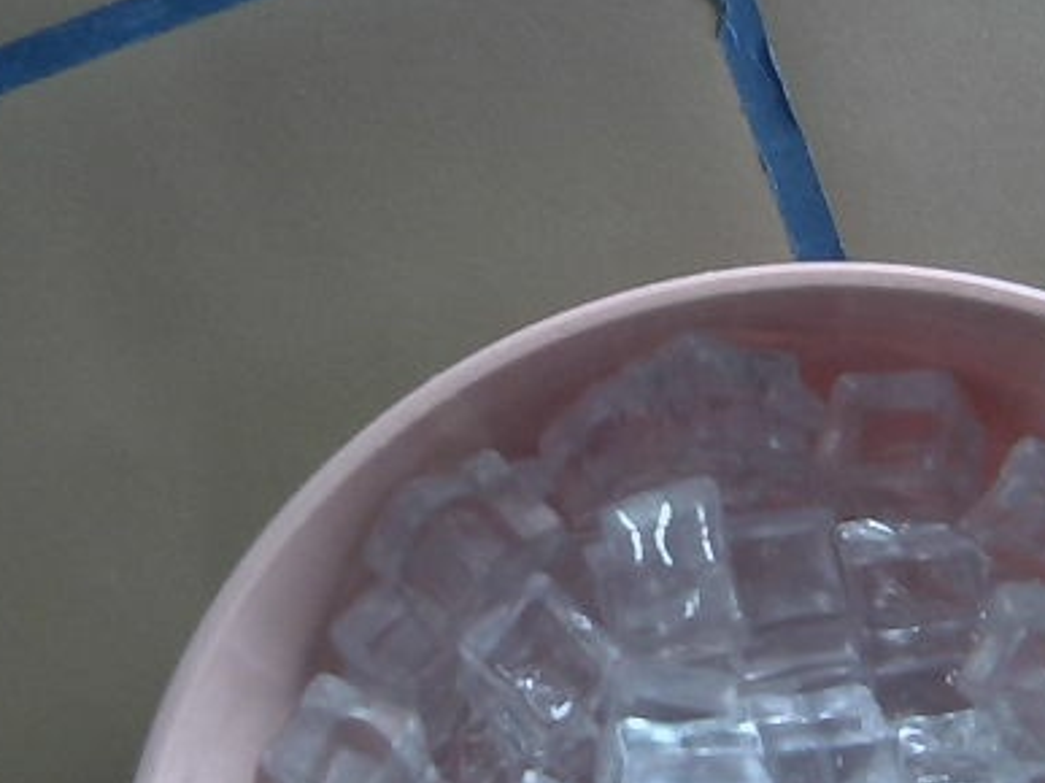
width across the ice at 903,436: 1.1in.
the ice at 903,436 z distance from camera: 8.6in.
